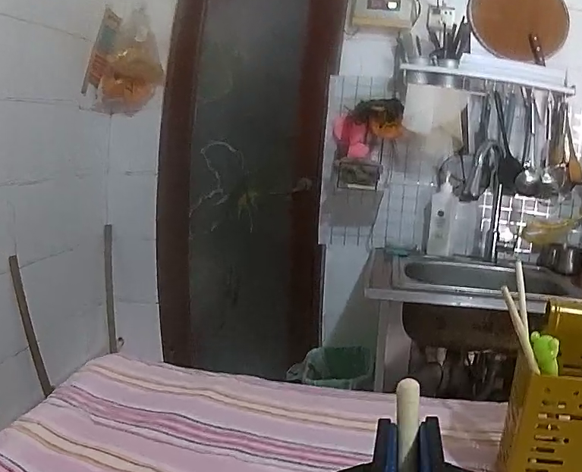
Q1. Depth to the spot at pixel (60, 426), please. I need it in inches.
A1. 16.3 inches

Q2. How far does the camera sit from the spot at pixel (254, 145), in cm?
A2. 169.7 centimetres

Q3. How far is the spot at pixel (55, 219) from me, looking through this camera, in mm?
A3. 1500 millimetres

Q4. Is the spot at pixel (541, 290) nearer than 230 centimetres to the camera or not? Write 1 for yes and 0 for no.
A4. 1

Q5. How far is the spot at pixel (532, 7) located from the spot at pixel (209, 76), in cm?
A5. 119.4 centimetres

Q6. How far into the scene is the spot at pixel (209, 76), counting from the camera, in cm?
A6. 170.2 centimetres

